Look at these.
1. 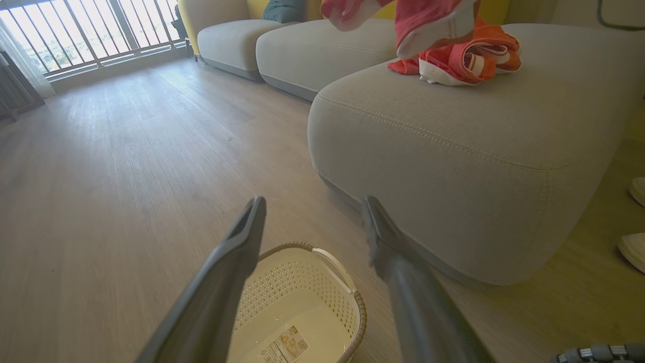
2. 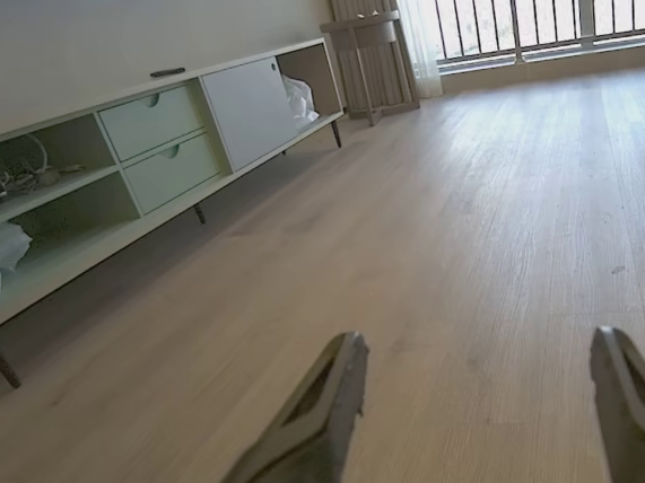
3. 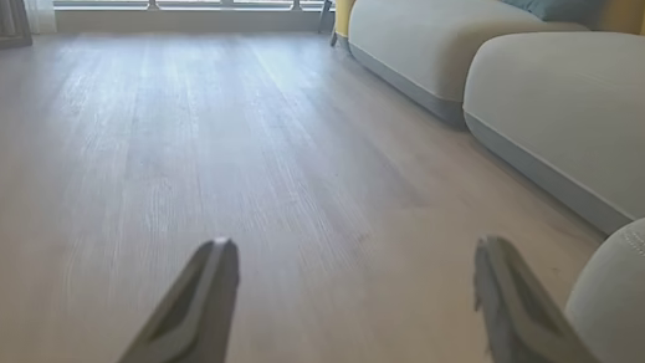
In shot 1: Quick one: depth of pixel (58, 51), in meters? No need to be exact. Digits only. 2.39
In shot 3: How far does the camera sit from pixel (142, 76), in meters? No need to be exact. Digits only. 2.53
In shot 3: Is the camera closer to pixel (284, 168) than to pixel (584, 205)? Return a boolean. False
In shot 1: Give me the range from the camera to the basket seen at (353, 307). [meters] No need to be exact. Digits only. 0.40
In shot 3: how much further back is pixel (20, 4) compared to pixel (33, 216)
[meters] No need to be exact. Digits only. 1.65
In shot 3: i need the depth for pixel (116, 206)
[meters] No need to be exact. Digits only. 1.42
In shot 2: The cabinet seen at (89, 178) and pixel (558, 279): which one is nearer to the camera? pixel (558, 279)
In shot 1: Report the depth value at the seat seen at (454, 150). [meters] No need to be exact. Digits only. 0.37
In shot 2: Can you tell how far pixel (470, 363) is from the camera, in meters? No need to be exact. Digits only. 0.93
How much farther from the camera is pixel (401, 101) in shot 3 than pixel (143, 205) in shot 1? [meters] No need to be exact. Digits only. 1.38
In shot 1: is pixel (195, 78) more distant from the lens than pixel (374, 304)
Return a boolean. True
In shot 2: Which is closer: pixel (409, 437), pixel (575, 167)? pixel (409, 437)
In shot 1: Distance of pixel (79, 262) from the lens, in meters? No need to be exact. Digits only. 0.69
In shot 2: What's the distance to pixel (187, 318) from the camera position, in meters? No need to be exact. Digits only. 1.47
